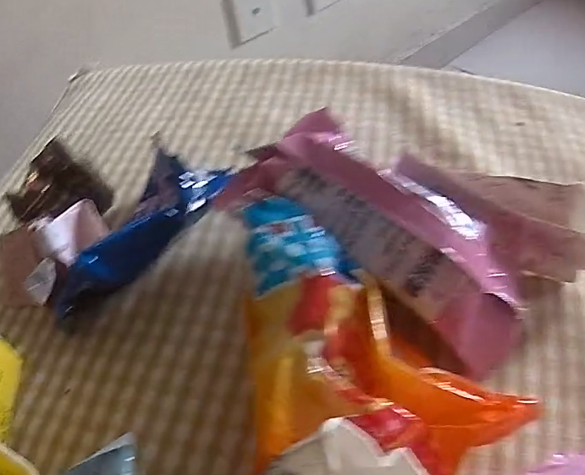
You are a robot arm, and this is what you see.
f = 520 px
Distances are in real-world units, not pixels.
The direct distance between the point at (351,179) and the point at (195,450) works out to 12 cm.
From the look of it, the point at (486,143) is 31 cm from the camera.
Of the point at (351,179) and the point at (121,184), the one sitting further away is the point at (121,184).
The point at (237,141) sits 33 cm from the camera.
